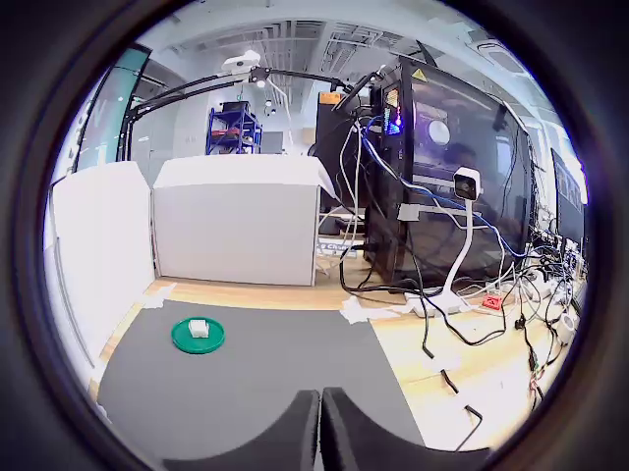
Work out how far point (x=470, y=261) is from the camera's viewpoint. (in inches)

The range from the camera to point (x=470, y=261) is 20.6 in.

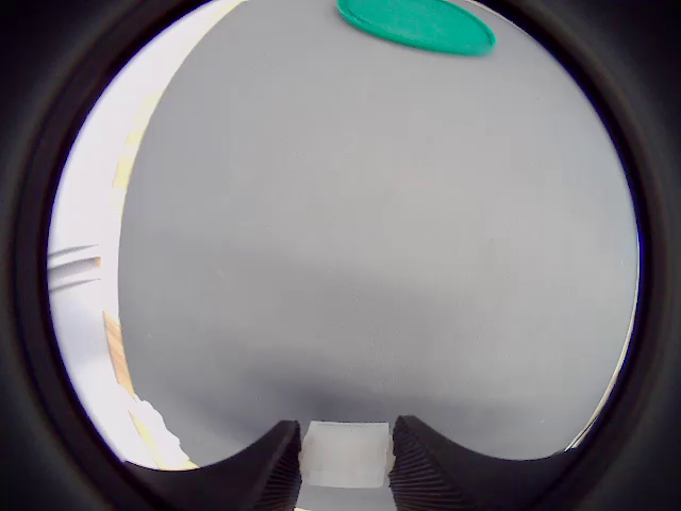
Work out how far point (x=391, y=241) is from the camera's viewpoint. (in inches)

The range from the camera to point (x=391, y=241) is 3.7 in.

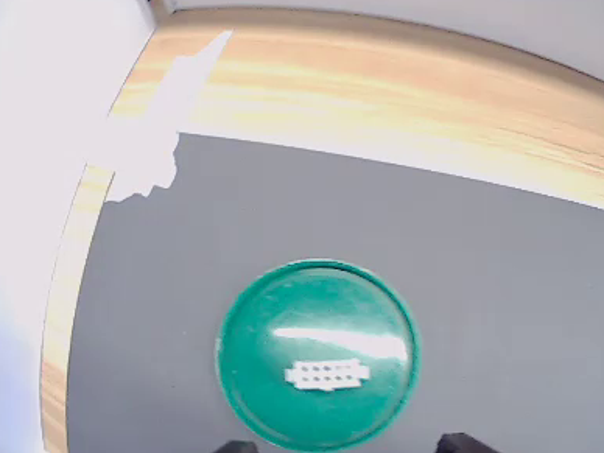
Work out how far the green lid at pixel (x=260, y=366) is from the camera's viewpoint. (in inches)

The range from the camera to the green lid at pixel (x=260, y=366) is 7.1 in.

